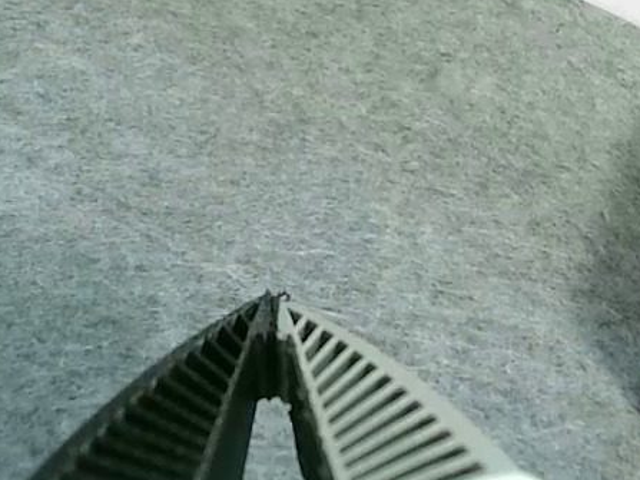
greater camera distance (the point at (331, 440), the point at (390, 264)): The point at (390, 264).
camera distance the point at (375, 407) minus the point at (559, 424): -0.121m.
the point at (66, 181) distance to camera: 0.227m.
